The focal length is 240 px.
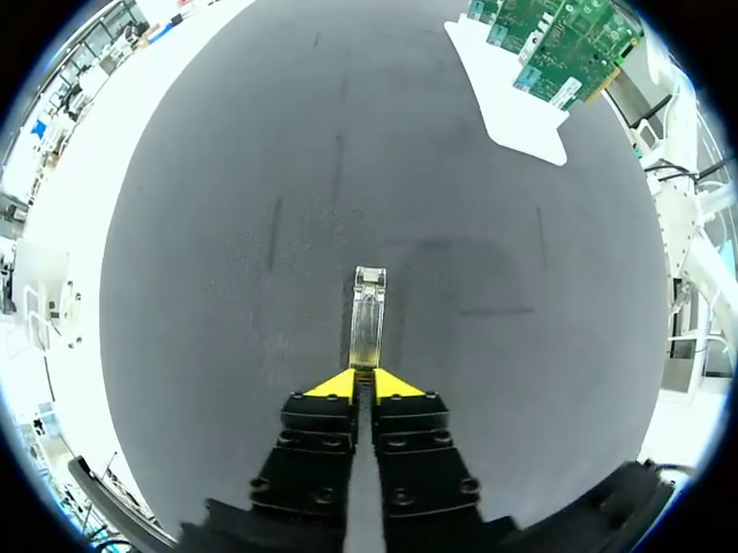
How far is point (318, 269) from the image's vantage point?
12.1 centimetres

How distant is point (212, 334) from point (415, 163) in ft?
0.51

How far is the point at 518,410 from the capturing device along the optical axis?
0.12 m

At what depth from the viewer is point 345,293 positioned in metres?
0.12

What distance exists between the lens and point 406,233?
0.12m

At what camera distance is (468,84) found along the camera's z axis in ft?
0.48

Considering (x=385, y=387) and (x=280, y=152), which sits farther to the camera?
(x=280, y=152)

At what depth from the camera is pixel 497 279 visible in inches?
4.89

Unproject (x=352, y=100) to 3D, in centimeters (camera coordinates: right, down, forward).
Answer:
(-1.3, -12.6, 13.6)

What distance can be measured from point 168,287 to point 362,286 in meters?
0.12

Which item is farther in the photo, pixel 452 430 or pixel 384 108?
pixel 384 108

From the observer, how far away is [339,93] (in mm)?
137

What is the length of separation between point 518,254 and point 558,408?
0.12 m

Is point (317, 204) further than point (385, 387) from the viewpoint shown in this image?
Yes

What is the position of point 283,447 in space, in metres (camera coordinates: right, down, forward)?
(-0.031, 0.058, 0.066)

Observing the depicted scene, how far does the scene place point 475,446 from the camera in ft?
0.36

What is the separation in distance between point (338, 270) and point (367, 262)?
0.01 m

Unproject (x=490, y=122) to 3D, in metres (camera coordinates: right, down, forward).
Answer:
(0.088, -0.117, 0.135)

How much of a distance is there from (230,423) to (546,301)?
20.7 cm

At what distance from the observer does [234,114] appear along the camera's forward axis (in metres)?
0.13

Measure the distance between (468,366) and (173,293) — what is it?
0.18m
